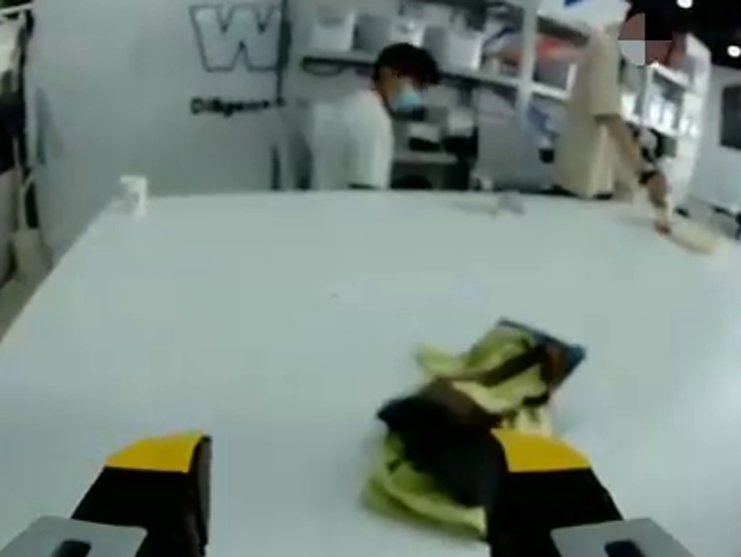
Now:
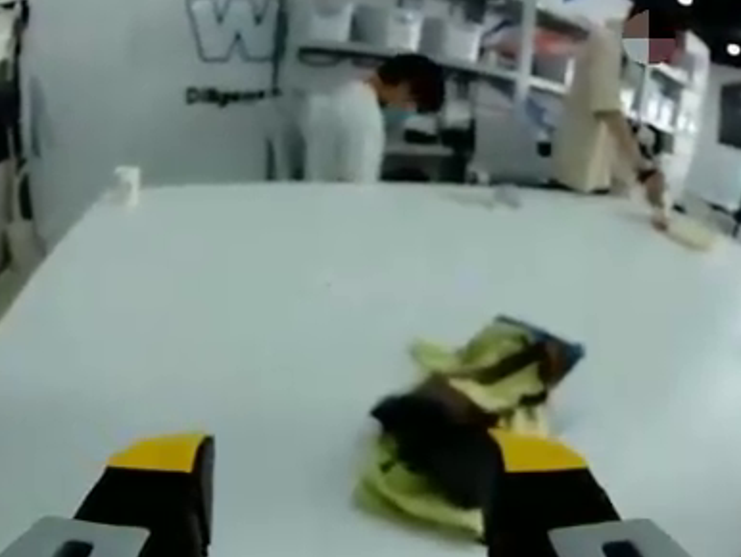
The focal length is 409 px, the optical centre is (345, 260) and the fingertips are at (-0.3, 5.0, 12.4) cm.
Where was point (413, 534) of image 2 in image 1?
[418, 533]
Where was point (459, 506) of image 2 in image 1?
[462, 504]
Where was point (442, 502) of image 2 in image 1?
[447, 500]
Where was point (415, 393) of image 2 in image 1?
[420, 395]
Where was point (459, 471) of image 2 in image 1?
[464, 471]
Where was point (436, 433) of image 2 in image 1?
[441, 433]
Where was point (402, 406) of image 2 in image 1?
[406, 408]
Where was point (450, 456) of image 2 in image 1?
[454, 456]
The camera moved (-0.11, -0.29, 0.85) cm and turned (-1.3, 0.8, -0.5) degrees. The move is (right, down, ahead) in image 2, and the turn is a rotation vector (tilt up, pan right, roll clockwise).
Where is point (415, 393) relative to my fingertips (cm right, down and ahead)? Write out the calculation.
In image 1: (420, 395)
Lens distortion: small
With the camera's turn undone = (420, 395) rotated by (1.3, -0.8, 0.5) degrees = (412, 385)
Parallax in y = 385 − 393 = -8 px, too small to triangulate
Estimated depth ≈ 31.3 cm
Right of the camera ≈ 5.6 cm
Down from the camera ≈ 10.7 cm
From the fingertips = (right, down, depth) − fingertips = (5.6, 10.7, 31.3) − (-0.3, 5.0, 12.4) = (5.9, 5.7, 18.9) cm
Between the fingers? no
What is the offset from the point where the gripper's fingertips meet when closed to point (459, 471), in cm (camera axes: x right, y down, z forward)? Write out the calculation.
In image 1: (464, 471)
Lens distortion: too large to triangulate
Estimated depth ≈ 28.8 cm
Right of the camera ≈ 9.1 cm
Down from the camera ≈ 17.0 cm
From the fingertips = (right, down, depth) − fingertips = (9.1, 17.0, 28.8) − (-0.3, 5.0, 12.4) = (9.4, 12.0, 16.4) cm
Between the fingers? no
